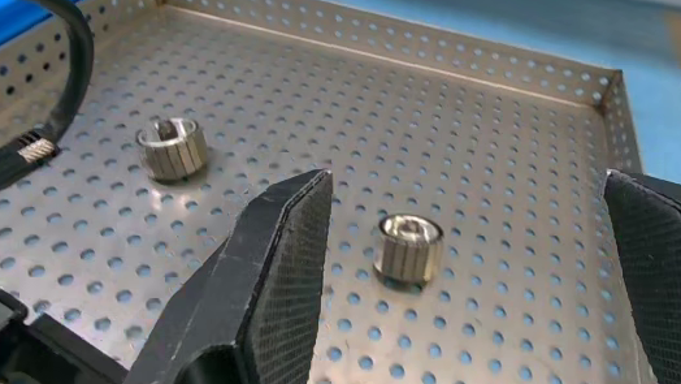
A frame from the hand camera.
For the small shiny ribbed metal roller at (x=410, y=241), the width is 3.3 centimetres.
